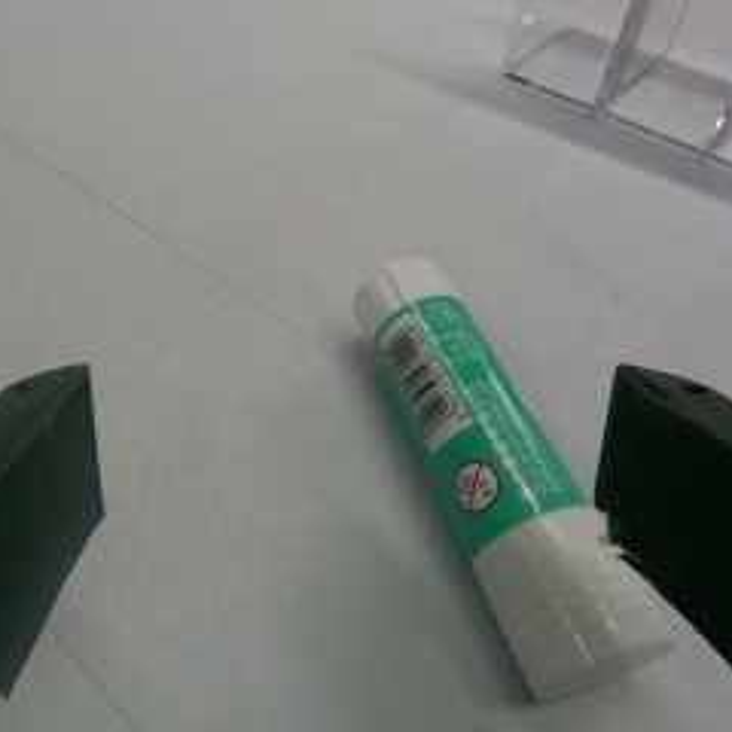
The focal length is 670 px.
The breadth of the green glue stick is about 2.4 centimetres.
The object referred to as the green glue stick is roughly 9.7 centimetres long.
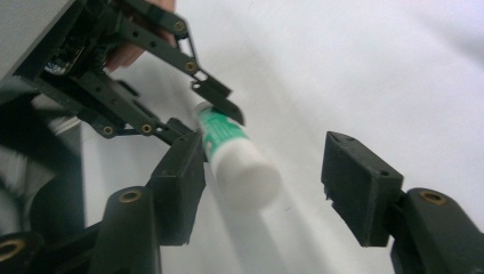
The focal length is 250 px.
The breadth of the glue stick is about 2.4 centimetres.
